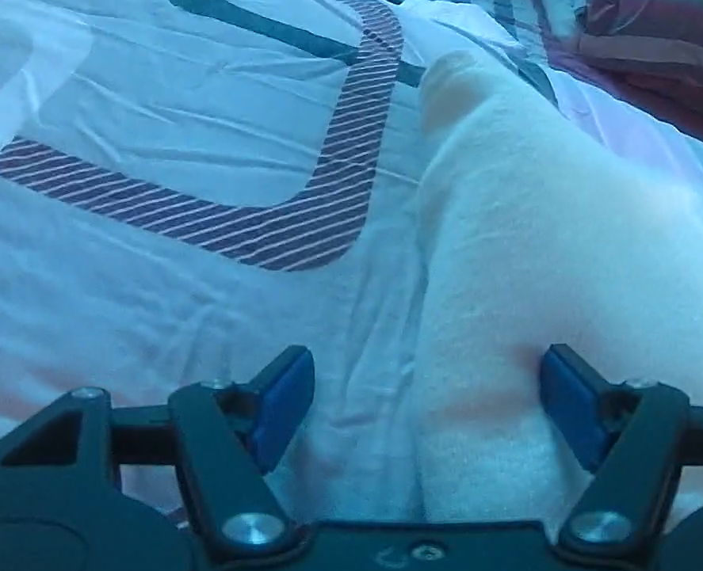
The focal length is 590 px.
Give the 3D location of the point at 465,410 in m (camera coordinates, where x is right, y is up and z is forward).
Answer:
(0.028, -0.032, 0.145)

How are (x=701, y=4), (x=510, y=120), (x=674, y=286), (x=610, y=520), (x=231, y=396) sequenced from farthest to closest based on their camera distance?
(x=701, y=4), (x=510, y=120), (x=674, y=286), (x=231, y=396), (x=610, y=520)

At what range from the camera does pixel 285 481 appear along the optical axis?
0.496ft

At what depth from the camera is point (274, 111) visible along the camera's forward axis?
0.252 metres

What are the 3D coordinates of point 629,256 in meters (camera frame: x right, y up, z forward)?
(0.090, 0.008, 0.177)

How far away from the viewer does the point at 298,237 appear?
212mm

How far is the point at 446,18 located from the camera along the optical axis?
952mm

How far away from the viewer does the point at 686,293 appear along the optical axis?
6.78 inches

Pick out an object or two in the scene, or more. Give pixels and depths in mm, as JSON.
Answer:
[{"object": "striped pillow", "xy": [658, 22], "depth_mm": 1029}, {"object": "small white garment", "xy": [546, 222], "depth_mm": 177}, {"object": "patterned bed cover", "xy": [87, 95], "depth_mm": 222}]

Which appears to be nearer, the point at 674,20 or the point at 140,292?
the point at 140,292

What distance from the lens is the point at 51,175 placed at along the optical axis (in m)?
0.191

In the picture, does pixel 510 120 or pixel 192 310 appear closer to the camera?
pixel 192 310

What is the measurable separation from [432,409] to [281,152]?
133 millimetres

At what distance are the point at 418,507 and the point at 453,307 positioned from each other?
57mm

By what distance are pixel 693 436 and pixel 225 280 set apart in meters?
0.146

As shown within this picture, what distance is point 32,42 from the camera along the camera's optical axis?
0.755ft

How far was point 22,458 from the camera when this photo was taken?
81 millimetres

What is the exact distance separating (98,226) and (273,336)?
0.070 m
